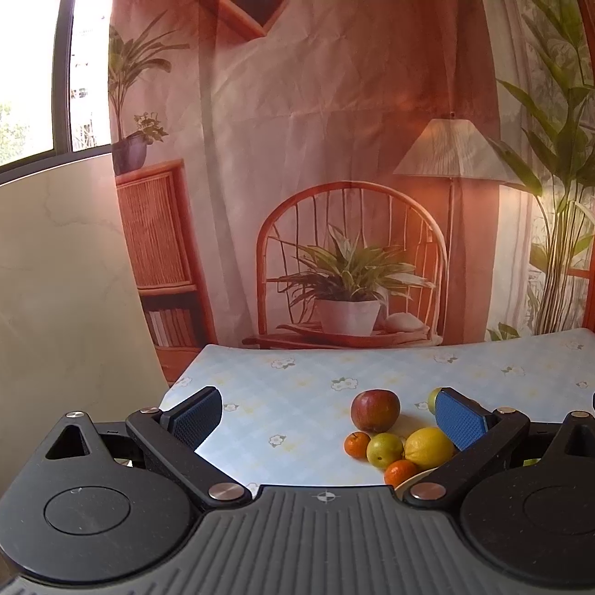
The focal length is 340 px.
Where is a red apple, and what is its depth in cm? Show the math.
Pixel: (375, 410)
Edge pixels: (350, 409), (399, 413)
Size in pixels = sqrt((399 - 350)^2 + (413 - 409)^2) = 49 px
True size ≈ 6.7 cm
Depth = focal length * true size / size in pixels = 340 * 6.7 / 49 = 46.5 cm
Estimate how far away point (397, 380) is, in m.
0.572
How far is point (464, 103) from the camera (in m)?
0.537
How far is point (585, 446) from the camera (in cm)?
7.1
